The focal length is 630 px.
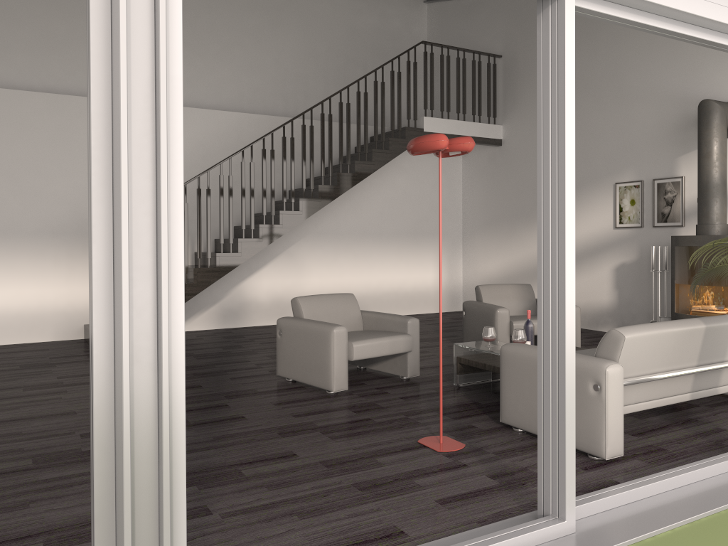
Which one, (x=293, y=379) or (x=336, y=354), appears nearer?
(x=336, y=354)

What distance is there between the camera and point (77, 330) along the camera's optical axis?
306 inches

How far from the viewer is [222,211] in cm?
767

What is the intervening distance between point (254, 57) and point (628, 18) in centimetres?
798

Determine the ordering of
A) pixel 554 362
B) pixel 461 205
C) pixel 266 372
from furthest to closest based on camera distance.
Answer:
1. pixel 461 205
2. pixel 266 372
3. pixel 554 362

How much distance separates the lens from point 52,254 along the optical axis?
25.0ft

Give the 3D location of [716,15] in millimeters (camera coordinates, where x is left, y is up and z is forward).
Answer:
(-1657, 1092, 2958)

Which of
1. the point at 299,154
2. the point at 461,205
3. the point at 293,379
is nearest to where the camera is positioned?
the point at 293,379

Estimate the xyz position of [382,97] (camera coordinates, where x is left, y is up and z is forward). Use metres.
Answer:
(-0.25, 2.12, 8.79)

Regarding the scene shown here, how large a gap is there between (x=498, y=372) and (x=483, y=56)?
6.91 metres

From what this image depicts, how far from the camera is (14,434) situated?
3934mm

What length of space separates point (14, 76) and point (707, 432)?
8723 millimetres

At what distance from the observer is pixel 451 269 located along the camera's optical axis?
10649 mm

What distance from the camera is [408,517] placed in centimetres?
272

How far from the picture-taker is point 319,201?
8.32 meters

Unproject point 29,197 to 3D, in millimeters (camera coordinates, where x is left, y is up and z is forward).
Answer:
(3987, 603, 7509)

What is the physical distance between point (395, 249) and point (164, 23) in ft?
27.9

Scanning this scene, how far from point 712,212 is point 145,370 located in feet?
20.3

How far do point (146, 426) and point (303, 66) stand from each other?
30.6ft

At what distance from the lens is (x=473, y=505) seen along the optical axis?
2841mm

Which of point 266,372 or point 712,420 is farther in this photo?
point 266,372

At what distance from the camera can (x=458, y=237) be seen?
1071 cm

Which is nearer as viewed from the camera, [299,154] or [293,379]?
[293,379]
